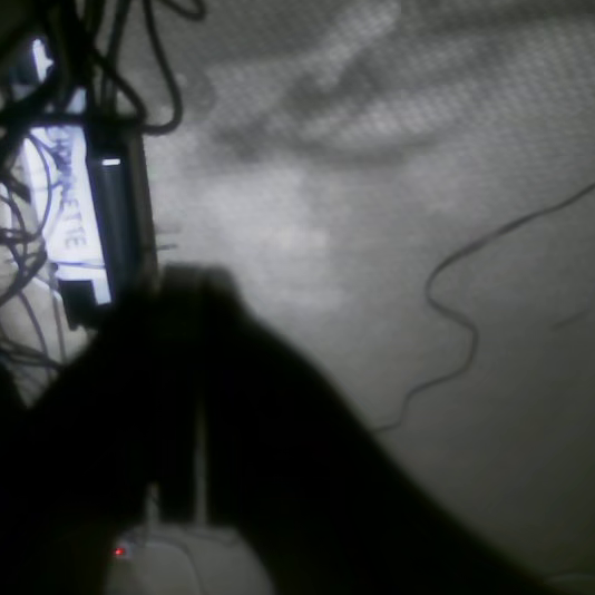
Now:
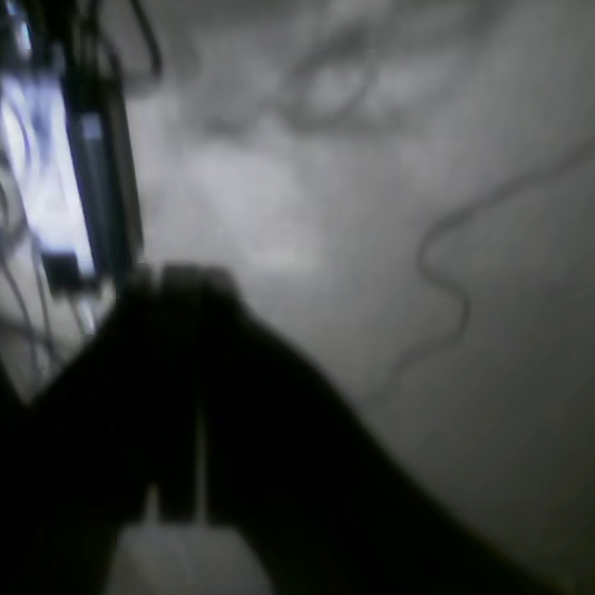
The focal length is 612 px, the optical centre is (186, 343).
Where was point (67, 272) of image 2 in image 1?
[83, 298]
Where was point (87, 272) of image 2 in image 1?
[103, 299]
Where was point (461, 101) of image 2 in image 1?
[472, 134]
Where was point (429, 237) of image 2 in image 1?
[439, 266]
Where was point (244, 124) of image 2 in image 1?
[259, 154]
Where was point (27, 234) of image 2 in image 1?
[45, 262]
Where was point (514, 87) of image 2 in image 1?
[523, 121]
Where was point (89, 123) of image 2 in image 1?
[108, 153]
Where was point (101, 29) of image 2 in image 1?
[120, 71]
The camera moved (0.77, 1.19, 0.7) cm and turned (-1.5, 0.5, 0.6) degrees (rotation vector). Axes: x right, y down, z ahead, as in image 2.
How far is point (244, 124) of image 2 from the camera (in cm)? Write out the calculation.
Match in image 1: (259, 154)
Lens distortion: small
Without the rotation = (259, 154) rotated by (1.5, -0.5, -0.6) degrees = (252, 136)
Shift in y = 136 - 124 = 12 px
Pixels from centre = 136 - 343 = -207 px
Depth = (focal length × move down - pixels from centre × move ahead) / shift = (612 × 1.19 - (-207) × 0.7) / 12 = (728.28 - (-144.9)) / 12 = 873.18 / 12 = 72.8 cm
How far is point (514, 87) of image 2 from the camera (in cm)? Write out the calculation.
Match in image 1: (523, 121)
Lens distortion: small
Without the rotation = (523, 121) rotated by (1.5, -0.5, -0.6) degrees = (517, 100)
Shift in y = 100 - 87 = 13 px
Pixels from centre = 100 - 343 = -243 px
Depth = (focal length × move down - pixels from centre × move ahead) / shift = (612 × 1.19 - (-243) × 0.7) / 13 = (728.28 - (-170.1)) / 13 = 898.38 / 13 = 69.1 cm
